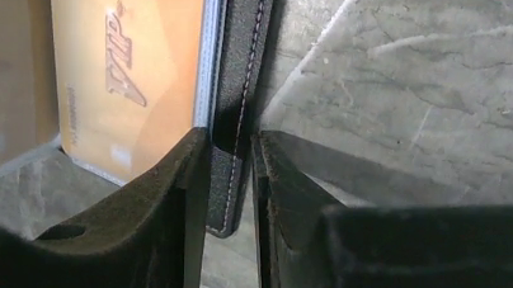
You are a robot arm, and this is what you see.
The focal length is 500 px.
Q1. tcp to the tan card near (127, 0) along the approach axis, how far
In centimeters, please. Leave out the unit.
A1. 2.4

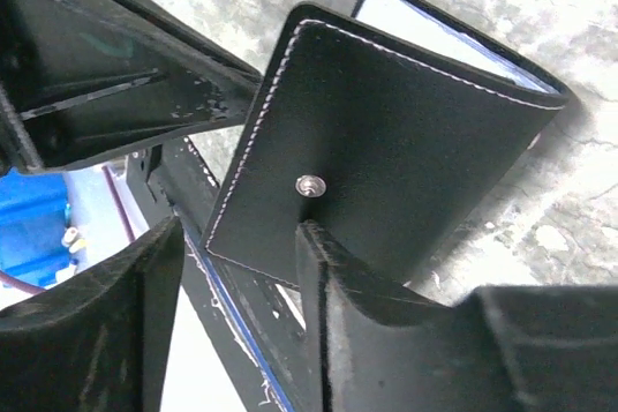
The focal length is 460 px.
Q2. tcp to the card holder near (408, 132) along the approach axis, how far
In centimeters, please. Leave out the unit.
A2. 0.5

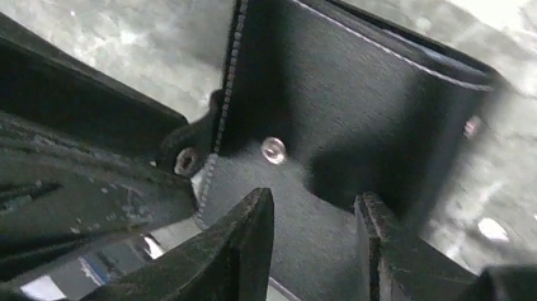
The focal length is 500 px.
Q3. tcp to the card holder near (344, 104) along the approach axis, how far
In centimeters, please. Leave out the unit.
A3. 1.5

